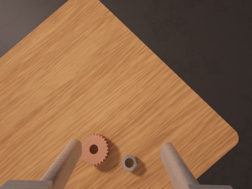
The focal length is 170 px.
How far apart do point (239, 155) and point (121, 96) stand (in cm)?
15.0

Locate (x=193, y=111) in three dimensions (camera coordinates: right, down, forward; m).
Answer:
(0.081, 0.020, 0.204)

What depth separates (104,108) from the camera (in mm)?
228

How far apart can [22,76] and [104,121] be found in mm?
159

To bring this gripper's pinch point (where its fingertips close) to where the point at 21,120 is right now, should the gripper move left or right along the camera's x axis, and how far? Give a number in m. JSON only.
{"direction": "left", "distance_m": 0.150}

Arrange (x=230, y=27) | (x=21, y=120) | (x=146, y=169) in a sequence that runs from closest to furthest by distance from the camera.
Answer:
1. (x=146, y=169)
2. (x=230, y=27)
3. (x=21, y=120)

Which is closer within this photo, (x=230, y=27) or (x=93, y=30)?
(x=230, y=27)

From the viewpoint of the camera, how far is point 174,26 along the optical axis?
0.238m

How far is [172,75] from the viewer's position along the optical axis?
0.220 meters

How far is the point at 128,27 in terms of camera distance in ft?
0.828

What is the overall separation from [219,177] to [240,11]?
0.208m

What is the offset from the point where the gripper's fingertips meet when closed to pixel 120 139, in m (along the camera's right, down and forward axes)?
(-0.004, 0.015, 0.084)

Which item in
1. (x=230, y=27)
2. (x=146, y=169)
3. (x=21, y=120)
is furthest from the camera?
(x=21, y=120)

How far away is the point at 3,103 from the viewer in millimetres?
264

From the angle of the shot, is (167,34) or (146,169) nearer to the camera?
(146,169)

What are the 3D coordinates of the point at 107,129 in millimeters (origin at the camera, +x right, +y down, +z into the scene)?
(-24, 45, 220)

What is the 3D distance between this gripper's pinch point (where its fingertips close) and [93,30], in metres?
0.202

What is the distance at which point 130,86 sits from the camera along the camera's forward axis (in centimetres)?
22.8

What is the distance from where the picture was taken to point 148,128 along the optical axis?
20.9 cm

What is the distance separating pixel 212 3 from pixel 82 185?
0.296 meters

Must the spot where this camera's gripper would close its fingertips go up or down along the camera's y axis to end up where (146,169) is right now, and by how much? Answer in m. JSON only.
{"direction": "down", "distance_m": 0.046}

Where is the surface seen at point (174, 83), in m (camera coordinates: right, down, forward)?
(0.061, -0.014, 0.217)

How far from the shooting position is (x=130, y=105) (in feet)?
0.727

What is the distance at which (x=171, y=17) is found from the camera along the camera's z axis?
242 millimetres

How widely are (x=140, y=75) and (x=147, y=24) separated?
80 mm

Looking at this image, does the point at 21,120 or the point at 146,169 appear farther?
the point at 21,120

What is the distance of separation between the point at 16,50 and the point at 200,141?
31.3 centimetres
